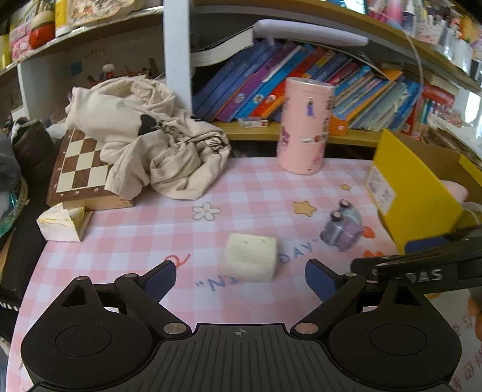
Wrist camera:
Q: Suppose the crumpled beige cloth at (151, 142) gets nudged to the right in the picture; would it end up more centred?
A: Yes
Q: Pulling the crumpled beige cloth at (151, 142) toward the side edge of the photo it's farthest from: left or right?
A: Right
